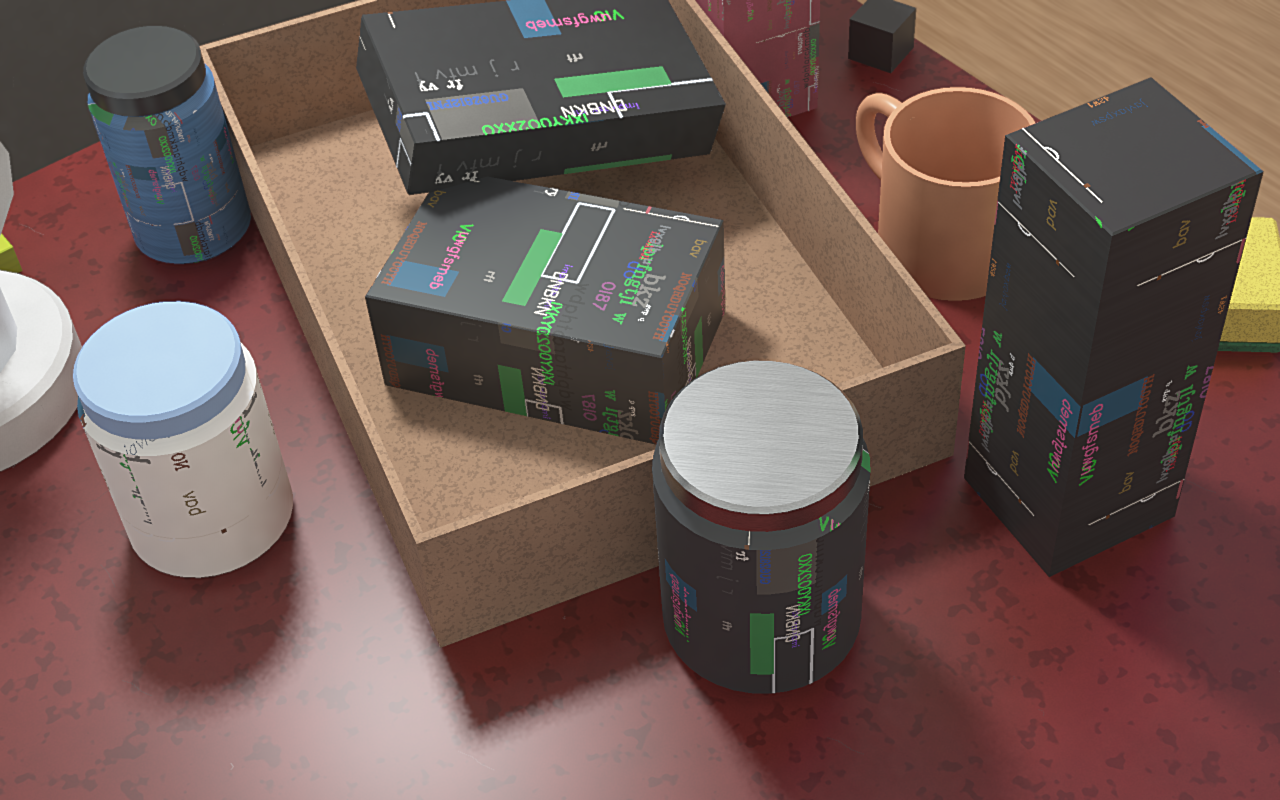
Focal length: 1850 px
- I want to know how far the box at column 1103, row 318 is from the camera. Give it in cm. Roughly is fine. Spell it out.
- seventy-one centimetres
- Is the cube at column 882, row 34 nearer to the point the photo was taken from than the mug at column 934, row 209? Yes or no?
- no
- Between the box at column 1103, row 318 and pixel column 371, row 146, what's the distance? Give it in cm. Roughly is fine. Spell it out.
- forty-nine centimetres
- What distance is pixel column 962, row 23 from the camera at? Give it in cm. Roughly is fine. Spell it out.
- two hundred twenty centimetres
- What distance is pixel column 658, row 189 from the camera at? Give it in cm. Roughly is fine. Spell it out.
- one hundred two centimetres
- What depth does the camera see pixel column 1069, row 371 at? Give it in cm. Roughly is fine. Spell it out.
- seventy-four centimetres
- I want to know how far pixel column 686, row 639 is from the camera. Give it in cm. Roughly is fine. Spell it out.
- seventy-nine centimetres
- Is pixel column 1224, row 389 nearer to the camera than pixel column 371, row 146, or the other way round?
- pixel column 1224, row 389
